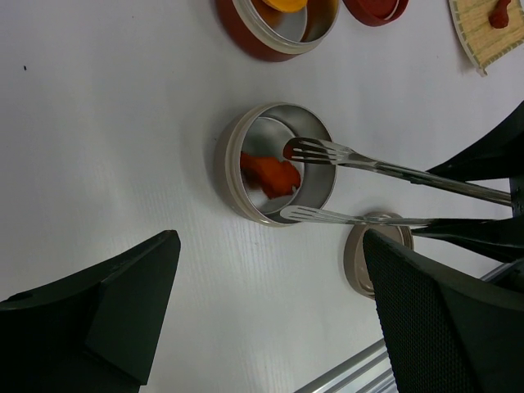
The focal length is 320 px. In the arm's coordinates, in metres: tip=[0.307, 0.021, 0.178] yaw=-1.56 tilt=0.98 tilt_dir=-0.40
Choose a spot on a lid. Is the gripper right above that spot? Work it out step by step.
Lid: at (373, 12)
Going straight down, the gripper lands at: (179, 217)
Gap right in the picture ≈ 0.238 m
Gap up in the picture ≈ 0.246 m
Picture right, in the arm's axes = (cos(yaw), sin(yaw)) = (cos(-1.56), sin(-1.56)) = (0.011, -1.000)
Picture up, in the arm's axes = (-sin(yaw), cos(yaw)) = (1.000, 0.011)
Move = gap right × picture right + gap up × picture up = 0.238 × (0.011, -1.000) + 0.246 × (1.000, 0.011) = (0.249, -0.235) m
Goal = tip + move = (0.307, 0.021) + (0.249, -0.235) = (0.556, -0.214) m
Length of the move = √(0.249² + (-0.235)²) = 0.342 m
Lined up (within 0.02 m)? 0.342 ≥ 0.02, so no
